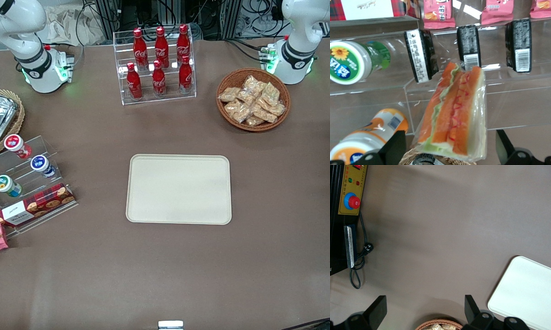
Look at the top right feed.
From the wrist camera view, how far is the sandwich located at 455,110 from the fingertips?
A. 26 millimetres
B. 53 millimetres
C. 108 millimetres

A. 26 millimetres

